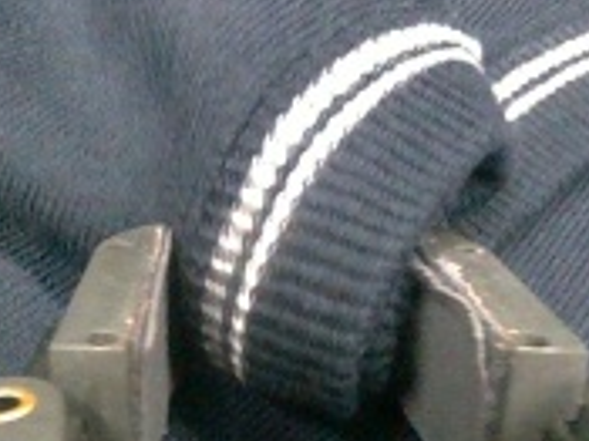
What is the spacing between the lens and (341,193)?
8.8cm

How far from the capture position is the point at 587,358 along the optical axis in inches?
2.85

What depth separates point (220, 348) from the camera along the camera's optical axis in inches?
3.54

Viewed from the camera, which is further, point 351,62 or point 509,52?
point 509,52

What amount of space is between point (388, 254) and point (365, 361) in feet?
0.043

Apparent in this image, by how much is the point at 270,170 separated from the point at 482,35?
0.074 metres

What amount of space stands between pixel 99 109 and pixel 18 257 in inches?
0.99

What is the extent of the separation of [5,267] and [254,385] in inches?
1.64

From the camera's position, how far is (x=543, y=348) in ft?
0.236

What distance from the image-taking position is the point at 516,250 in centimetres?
11.1

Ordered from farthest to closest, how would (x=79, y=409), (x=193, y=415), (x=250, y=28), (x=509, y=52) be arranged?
(x=509, y=52), (x=250, y=28), (x=193, y=415), (x=79, y=409)

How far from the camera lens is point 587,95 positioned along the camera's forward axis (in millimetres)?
128

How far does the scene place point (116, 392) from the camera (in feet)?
0.233

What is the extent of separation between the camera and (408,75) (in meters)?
0.093

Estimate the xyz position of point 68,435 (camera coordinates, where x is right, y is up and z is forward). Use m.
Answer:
(-0.021, -0.020, 0.064)

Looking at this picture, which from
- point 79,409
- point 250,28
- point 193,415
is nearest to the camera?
point 79,409

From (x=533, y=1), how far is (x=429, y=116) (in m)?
0.075

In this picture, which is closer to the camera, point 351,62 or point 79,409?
point 79,409

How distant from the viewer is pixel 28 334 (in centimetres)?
9.6

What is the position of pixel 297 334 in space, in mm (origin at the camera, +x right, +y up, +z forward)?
(0, -14, 86)

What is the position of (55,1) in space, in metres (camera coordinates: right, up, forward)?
(-0.044, 0.040, 0.134)
